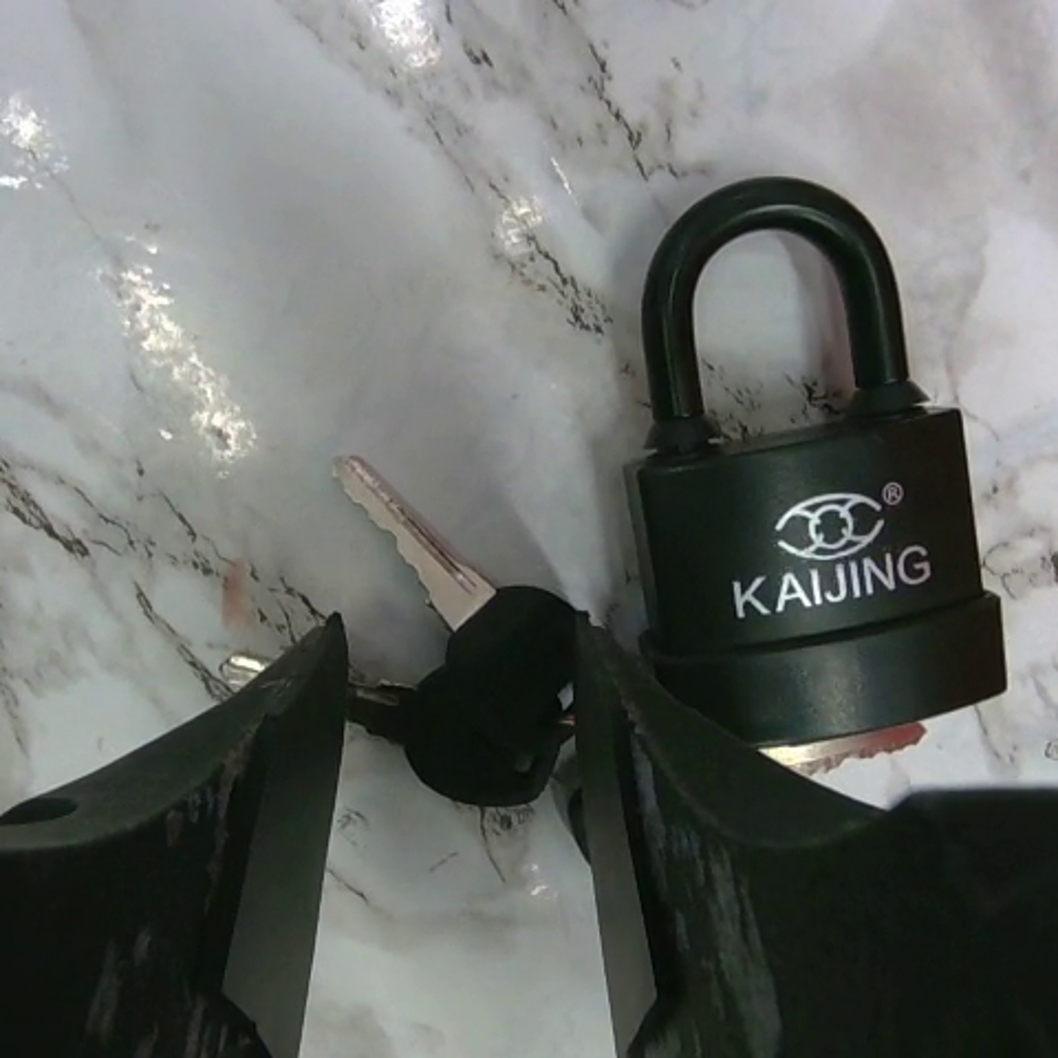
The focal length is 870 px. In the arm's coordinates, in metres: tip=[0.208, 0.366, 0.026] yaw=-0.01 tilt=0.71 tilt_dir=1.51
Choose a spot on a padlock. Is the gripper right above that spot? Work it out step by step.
Padlock: at (818, 605)
Going straight down, the gripper lands at: (457, 642)
Offset right in the image ≈ 0.056 m
Offset up in the image ≈ 0.011 m
Image right, in the arm's axes = (cos(yaw), sin(yaw)) = (cos(-0.01), sin(-0.01)) = (1.000, -0.010)
Image up, in the arm's axes = (-sin(yaw), cos(yaw)) = (0.010, 1.000)
Move = offset right × image right + offset up × image up = 0.056 × (1.000, -0.010) + 0.011 × (0.010, 1.000) = (0.056, 0.010) m
New position = tip + move = (0.208, 0.366) + (0.056, 0.010) = (0.264, 0.376) m
Distance to move = √(0.056² + 0.010²) = 0.057 m
Lined up (within 0.02 m)? 0.057 ≥ 0.02, so no
